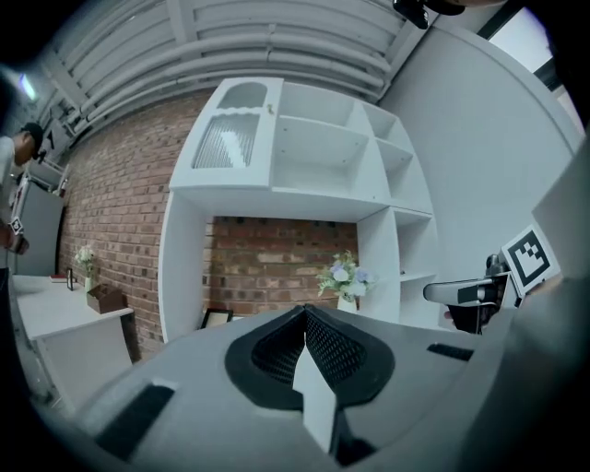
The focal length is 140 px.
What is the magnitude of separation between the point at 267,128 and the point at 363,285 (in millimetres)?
579

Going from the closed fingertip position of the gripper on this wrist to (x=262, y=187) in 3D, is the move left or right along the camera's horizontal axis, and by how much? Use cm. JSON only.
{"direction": "left", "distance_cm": 10.1}

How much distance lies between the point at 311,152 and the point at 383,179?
351mm

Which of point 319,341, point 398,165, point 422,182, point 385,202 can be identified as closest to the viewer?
point 319,341

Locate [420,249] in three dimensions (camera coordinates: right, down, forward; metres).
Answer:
(0.568, 0.064, 0.523)

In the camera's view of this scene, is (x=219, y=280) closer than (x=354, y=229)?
Yes

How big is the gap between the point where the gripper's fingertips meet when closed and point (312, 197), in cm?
33.4

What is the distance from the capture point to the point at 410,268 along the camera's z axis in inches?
22.47

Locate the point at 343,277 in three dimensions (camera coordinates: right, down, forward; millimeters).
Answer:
(133, 123, 393)

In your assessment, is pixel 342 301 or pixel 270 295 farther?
pixel 270 295

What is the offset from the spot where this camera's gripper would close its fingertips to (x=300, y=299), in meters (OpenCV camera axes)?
(0.004, 0.241, 0.501)

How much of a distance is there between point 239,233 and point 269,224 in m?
0.149

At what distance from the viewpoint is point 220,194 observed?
0.371 m

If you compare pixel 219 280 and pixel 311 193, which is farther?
pixel 219 280

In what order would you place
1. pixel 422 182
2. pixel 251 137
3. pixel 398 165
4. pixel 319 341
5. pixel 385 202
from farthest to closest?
1. pixel 398 165
2. pixel 422 182
3. pixel 385 202
4. pixel 251 137
5. pixel 319 341

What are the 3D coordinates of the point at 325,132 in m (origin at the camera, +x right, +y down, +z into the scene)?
(0.110, -0.416, 0.480)

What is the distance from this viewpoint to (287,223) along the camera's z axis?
662 millimetres

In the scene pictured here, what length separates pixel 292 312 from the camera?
95mm

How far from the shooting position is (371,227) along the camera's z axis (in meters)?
0.526

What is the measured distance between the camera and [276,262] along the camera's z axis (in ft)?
2.043

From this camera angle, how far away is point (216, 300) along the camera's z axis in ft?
1.796

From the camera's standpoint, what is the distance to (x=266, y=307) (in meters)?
0.580

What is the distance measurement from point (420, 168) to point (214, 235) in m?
1.036

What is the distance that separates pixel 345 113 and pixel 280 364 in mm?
988

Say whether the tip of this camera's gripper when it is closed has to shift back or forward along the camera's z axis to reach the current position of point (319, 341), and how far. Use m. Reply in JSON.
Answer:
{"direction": "back", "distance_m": 0.030}

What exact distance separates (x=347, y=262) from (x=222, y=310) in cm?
52.1

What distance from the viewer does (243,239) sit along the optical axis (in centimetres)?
61.7
